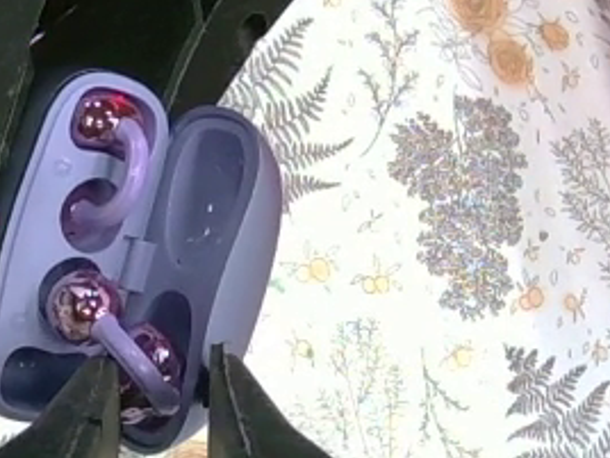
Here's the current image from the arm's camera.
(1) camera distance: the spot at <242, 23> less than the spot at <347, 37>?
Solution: yes
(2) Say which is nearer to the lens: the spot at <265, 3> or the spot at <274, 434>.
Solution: the spot at <274, 434>
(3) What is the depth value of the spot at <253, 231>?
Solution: 15.3 centimeters
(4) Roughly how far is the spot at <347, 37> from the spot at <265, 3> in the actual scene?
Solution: 34.9 centimeters
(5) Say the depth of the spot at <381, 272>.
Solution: 49.6 centimeters
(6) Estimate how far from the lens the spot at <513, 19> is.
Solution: 56.8 centimeters
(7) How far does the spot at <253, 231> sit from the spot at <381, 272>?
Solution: 34.7 centimeters
